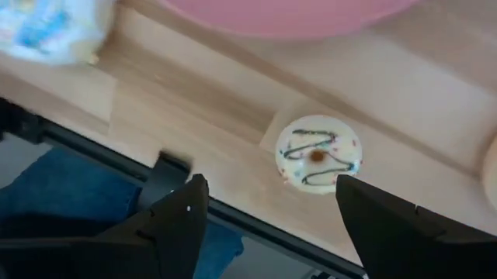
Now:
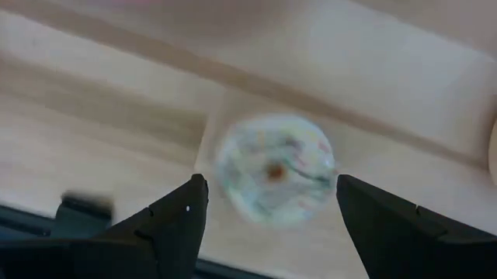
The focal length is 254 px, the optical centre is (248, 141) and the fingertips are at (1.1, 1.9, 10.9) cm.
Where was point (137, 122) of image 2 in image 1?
[225, 106]
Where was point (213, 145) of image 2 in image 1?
[276, 132]
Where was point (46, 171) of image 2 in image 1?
[152, 132]
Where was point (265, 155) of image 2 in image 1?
[312, 144]
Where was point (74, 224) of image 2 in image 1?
[164, 174]
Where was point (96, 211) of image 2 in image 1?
[181, 165]
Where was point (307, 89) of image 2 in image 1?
[350, 100]
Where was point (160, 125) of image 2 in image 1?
[241, 111]
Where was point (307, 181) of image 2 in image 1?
[340, 166]
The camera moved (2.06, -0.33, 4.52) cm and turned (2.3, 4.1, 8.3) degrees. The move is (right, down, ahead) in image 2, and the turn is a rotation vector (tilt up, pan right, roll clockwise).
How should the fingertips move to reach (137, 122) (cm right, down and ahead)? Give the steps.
Match in image 1: (225, 106)
Lens distortion: small
Corrected for the turn = (225, 106) rotated by (-2.3, -4.1, -8.3) degrees = (203, 121)
Shift in x = 203 - 137 = 66 px
Pixels from centre = 203 - 248 = -45 px
Depth = (focal length · move right - pixels from centre · move ahead) / shift = (254 · 2.06 - (-45) · 4.52) / 66 = (523.24 - (-203.4)) / 66 = 726.64 / 66 = 11.0 cm
Right of the camera = (x - centre x) · depth / focal length = (137 - 248) · 11.0 / 254 = -4.8 cm
Down from the camera = (y - centre y) · depth / focal length = (122 - 141) · 11.0 / 254 = -0.8 cm
From the fingertips = (right, down, depth) - fingertips = (-4.8, -0.8, 11.0) - (1.1, 1.9, 10.9) = (-5.9, -2.7, 0.1) cm
Would the fingertips close on that exact spot? no
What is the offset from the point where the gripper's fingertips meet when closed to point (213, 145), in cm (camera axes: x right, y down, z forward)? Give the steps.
Match in image 1: (276, 132)
Lens distortion: small
Corrected for the turn = (276, 132) rotated by (-2.3, -4.1, -8.3) degrees = (257, 140)
Shift in x = 257 - 213 = 44 px
Pixels from centre = 257 - 248 = 9 px
Depth = (focal length · move right - pixels from centre · move ahead) / shift = (254 · 2.06 - 9 · 4.52) / 44 = (523.24 - 40.68) / 44 = 482.56 / 44 = 11.0 cm
Right of the camera = (x - centre x) · depth / focal length = (213 - 248) · 11.0 / 254 = -1.5 cm
Down from the camera = (y - centre y) · depth / focal length = (145 - 141) · 11.0 / 254 = 0.2 cm
From the fingertips = (right, down, depth) - fingertips = (-1.5, 0.2, 11.0) - (1.1, 1.9, 10.9) = (-2.6, -1.7, 0.1) cm
Would the fingertips close on that exact spot? maybe
